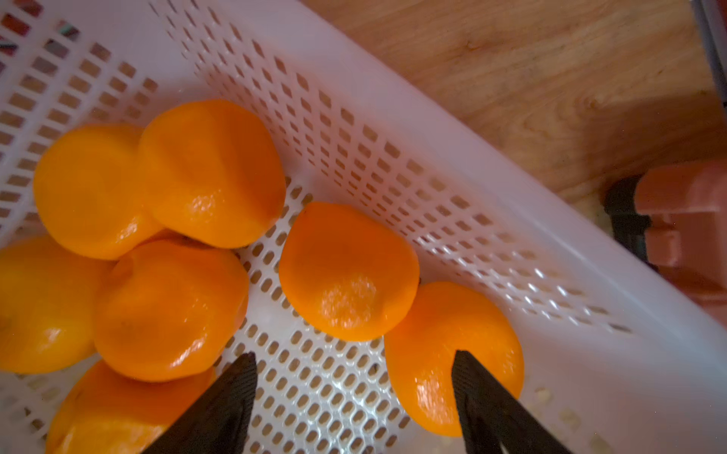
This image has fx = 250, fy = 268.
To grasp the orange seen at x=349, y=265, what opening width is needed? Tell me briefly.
Something like 0.069 m.

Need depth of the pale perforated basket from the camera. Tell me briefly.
The pale perforated basket sits about 0.101 m away.

